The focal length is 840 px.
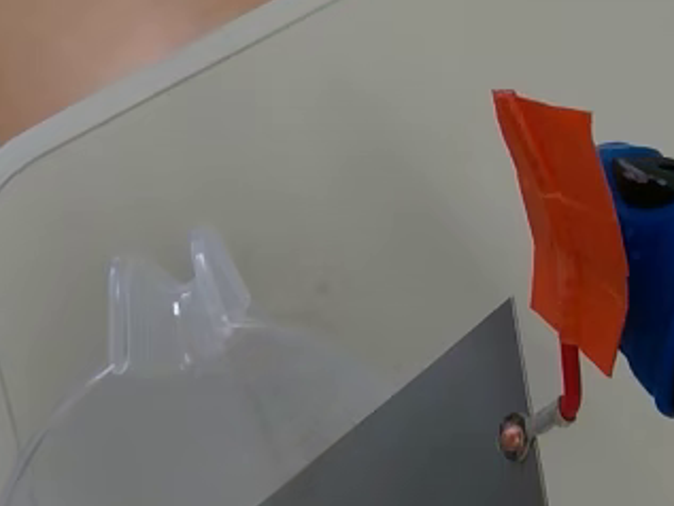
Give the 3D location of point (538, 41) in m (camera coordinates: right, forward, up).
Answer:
(0.076, 0.311, 0.080)

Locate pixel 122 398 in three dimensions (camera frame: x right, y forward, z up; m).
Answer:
(-0.070, 0.274, -0.047)

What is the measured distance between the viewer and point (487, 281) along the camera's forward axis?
27.5 cm

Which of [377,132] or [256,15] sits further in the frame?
[256,15]

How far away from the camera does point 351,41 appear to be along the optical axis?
32.6 centimetres

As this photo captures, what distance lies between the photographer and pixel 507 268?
27.6 cm

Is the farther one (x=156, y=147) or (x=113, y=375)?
(x=156, y=147)

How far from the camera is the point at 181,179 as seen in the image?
31.4cm

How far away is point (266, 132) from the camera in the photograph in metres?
0.315

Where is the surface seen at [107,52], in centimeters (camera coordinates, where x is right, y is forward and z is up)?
(-18.7, 65.7, 16.3)

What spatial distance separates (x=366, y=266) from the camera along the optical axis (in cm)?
28.6

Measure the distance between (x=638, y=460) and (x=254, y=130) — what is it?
172mm

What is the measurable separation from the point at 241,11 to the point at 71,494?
0.469 metres

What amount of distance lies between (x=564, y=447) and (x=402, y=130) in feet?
0.401

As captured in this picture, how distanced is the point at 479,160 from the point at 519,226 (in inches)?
1.15

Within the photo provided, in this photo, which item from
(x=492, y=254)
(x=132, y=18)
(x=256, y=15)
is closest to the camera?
(x=492, y=254)

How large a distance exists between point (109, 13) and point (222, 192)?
1.427 ft

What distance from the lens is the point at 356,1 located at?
0.334 metres

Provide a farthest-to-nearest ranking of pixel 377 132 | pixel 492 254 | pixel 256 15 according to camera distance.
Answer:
pixel 256 15 → pixel 377 132 → pixel 492 254

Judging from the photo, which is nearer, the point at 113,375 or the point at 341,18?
the point at 113,375

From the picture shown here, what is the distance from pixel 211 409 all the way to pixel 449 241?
95 mm

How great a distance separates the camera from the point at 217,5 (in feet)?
2.154

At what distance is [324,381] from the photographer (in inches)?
10.46
